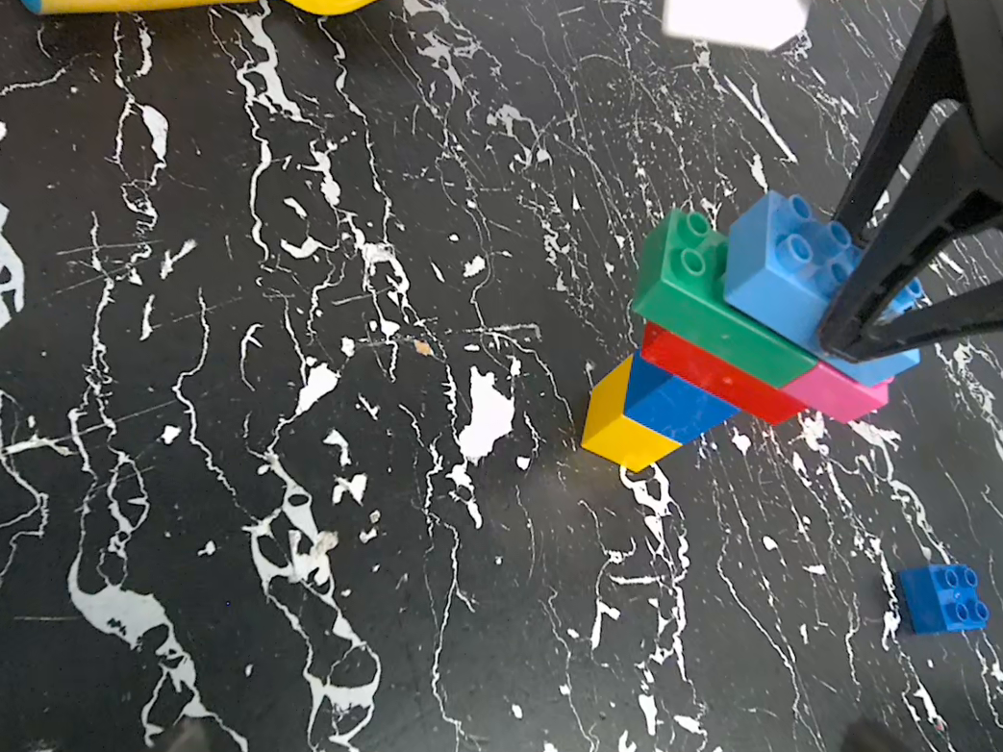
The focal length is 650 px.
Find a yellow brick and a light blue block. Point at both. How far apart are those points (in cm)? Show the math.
Yellow brick: at (630, 444), depth ≈ 29.4 cm
Light blue block: at (790, 264), depth ≈ 19.4 cm
Gap across the image ≈ 6.7 cm
Depth gap = 29.4 - 19.4 = 10.0 cm
Straight-line distance = √(gap across the image² + depth gap²) = √(6.7² + 10.0²) = 12.0 cm
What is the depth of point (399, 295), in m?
0.295
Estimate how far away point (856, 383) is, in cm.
21.8
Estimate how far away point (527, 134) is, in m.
0.370
